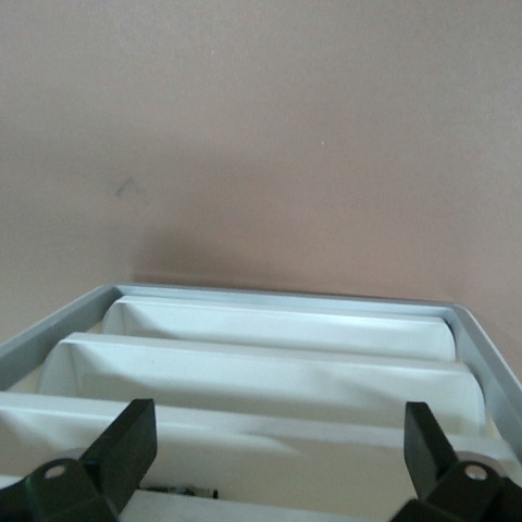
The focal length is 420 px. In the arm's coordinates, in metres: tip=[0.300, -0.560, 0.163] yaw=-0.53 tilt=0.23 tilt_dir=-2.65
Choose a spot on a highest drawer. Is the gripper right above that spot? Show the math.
Highest drawer: pixel (283, 462)
Where the gripper would land: (320, 285)
Error right in the picture ≈ -0.003 m
Error up in the picture ≈ -0.031 m
Picture right, in the arm's axes = (cos(yaw), sin(yaw)) = (cos(-0.53), sin(-0.53)) = (0.863, -0.506)
Picture up, in the arm's axes = (-sin(yaw), cos(yaw)) = (0.506, 0.863)
Move = error right × picture right + error up × picture up = -0.003 × (0.863, -0.506) + (-0.031) × (0.506, 0.863) = (-0.018, -0.025) m
New position = tip + move = (0.300, -0.560) + (-0.018, -0.025) = (0.282, -0.585) m
Length of the move = √((-0.018)² + (-0.025)²) = 0.031 m
Lined up (within 0.02 m)? 0.031 ≥ 0.02, so no
